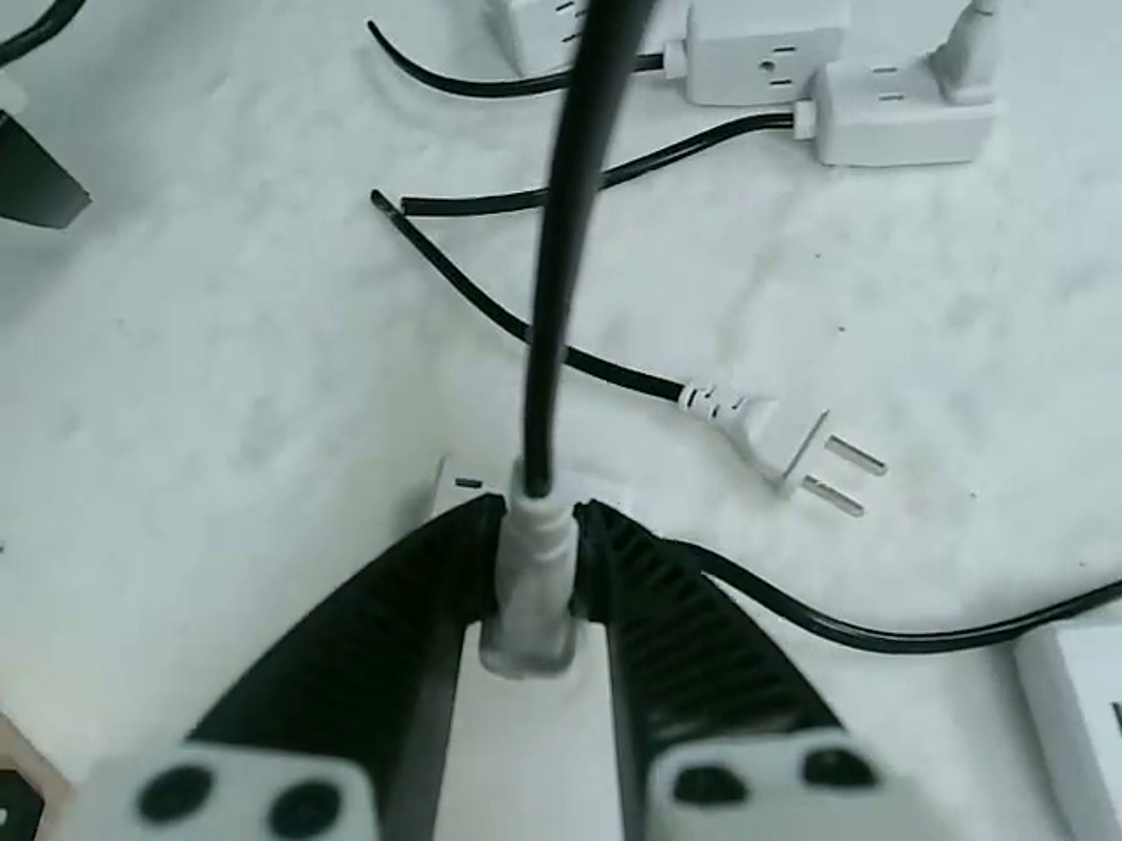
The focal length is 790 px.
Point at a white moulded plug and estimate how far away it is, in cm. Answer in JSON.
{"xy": [528, 605], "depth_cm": 12.8}
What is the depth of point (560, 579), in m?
0.125
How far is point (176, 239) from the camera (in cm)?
26.2
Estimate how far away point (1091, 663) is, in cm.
15.5
